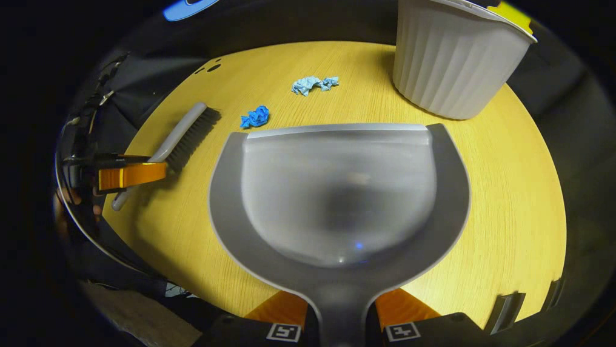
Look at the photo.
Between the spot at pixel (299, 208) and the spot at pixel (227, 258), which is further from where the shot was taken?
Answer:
The spot at pixel (227, 258).
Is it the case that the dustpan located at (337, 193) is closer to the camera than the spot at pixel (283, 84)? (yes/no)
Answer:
Yes.
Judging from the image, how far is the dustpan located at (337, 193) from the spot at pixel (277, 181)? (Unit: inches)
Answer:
2.2 inches.
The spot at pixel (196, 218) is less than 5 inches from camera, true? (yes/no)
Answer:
No.
